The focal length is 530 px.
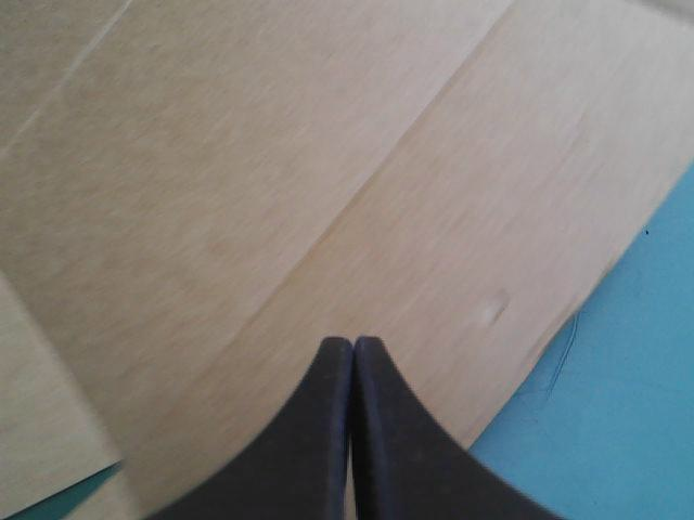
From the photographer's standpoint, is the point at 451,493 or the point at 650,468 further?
the point at 650,468

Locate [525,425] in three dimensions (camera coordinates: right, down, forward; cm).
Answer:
(7.3, 7.8, 22.1)

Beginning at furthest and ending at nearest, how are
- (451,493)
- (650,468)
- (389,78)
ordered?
(389,78) → (650,468) → (451,493)

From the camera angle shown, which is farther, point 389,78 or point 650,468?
point 389,78

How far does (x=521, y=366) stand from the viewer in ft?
0.74

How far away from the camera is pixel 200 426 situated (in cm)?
23.4

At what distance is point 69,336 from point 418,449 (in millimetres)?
234

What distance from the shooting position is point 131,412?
0.24 meters

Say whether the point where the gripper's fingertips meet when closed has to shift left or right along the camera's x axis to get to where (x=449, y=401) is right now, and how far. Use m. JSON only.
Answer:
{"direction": "right", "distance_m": 0.041}

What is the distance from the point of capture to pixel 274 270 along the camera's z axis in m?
0.26

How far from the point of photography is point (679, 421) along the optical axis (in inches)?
8.50

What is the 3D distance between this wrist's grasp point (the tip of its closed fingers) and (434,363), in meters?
0.11

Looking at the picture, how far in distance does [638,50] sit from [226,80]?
218 millimetres

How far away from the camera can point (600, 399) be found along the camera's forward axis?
22.3 cm

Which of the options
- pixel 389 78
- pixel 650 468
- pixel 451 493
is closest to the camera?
pixel 451 493

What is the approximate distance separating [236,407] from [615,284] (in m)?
0.18

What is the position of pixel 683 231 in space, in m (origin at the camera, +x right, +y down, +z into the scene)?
(0.157, -0.002, 0.251)

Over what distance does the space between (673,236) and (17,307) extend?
318 mm

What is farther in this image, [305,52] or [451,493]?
[305,52]

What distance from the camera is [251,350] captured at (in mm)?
244

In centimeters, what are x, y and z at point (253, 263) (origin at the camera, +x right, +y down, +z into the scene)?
(-4.5, 1.4, 26.1)

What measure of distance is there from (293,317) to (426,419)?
0.17 meters

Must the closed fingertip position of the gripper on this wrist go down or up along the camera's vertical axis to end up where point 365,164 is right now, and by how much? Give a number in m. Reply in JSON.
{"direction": "up", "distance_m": 0.068}

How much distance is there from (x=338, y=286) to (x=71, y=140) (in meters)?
0.18

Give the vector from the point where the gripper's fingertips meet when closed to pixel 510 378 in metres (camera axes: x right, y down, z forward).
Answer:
(0.067, 0.028, 0.101)

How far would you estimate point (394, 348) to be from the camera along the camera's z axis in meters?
0.23

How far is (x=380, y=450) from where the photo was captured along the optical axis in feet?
0.25
